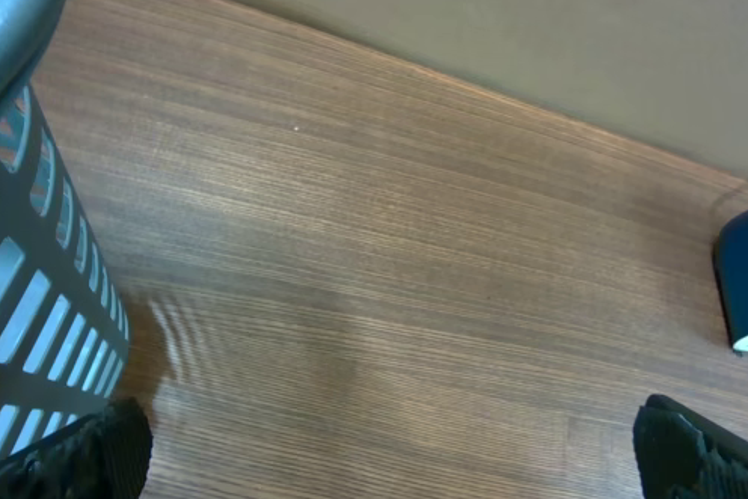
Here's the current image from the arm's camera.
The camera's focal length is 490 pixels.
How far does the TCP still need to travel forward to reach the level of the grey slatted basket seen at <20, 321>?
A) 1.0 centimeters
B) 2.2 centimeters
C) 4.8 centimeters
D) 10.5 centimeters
C) 4.8 centimeters
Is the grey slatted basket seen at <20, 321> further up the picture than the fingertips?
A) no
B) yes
B) yes
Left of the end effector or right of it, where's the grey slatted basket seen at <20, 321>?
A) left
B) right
A) left
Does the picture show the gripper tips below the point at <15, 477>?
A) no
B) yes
A) no
